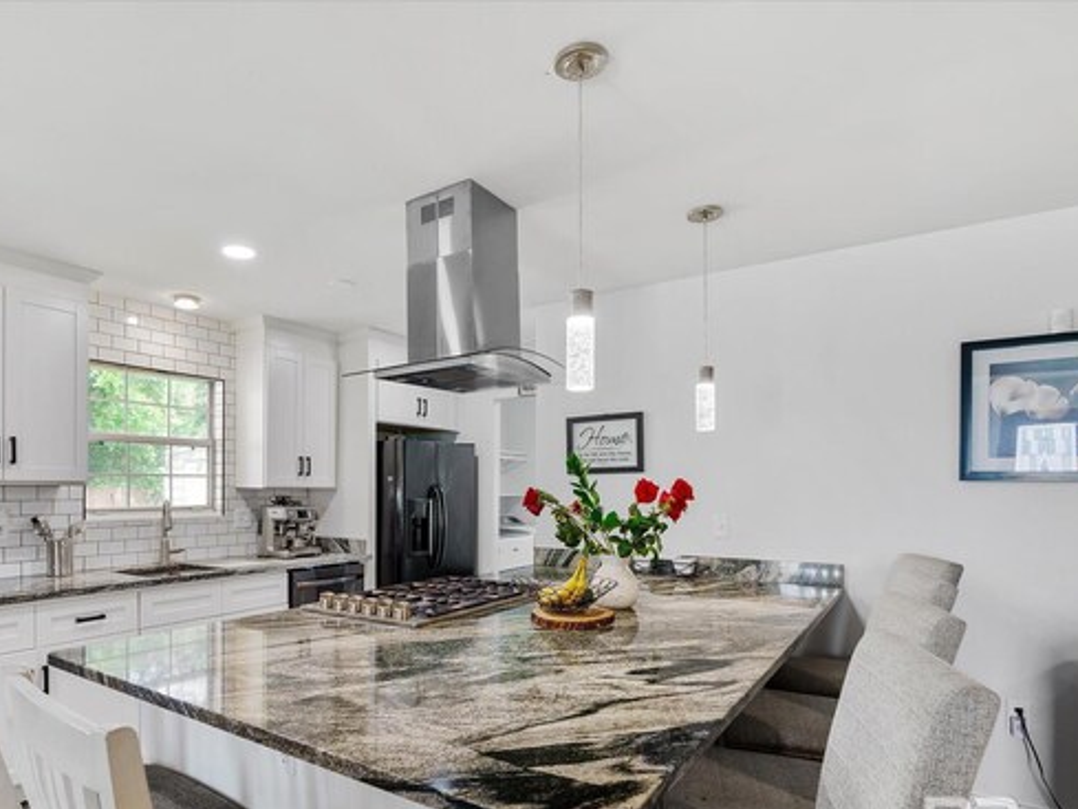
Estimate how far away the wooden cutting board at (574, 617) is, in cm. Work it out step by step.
Endpoints: (531, 617), (615, 619)
Actual size ≈ 24.2 cm
Size in pixels = sqrt((615 - 531)^2 + (619 - 617)^2) = 84 px
Focal length ≈ 680 px
Distance = focal length * actual size / size in pixels = 680 * 24.2 / 84 = 195.9 cm
